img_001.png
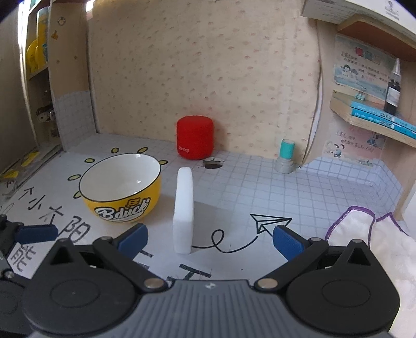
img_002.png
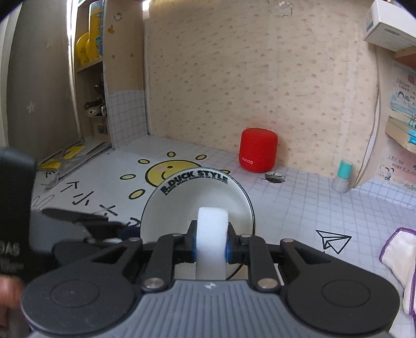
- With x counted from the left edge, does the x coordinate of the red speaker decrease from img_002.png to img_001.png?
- Yes.
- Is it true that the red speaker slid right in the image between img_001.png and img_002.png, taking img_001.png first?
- Yes.
